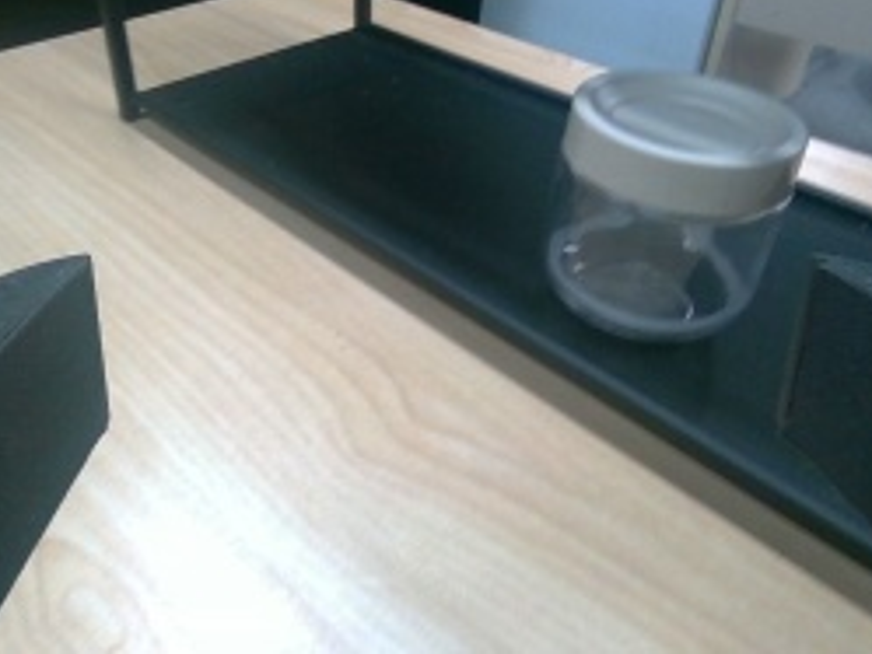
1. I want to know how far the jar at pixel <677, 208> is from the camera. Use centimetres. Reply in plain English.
In this image, the depth of the jar at pixel <677, 208> is roughly 24.3cm.
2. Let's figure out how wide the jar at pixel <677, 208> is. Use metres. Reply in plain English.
Edge to edge, the jar at pixel <677, 208> spans 0.072m.
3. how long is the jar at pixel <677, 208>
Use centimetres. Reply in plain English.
The true length of the jar at pixel <677, 208>, not its pixel size, is 10.4cm.
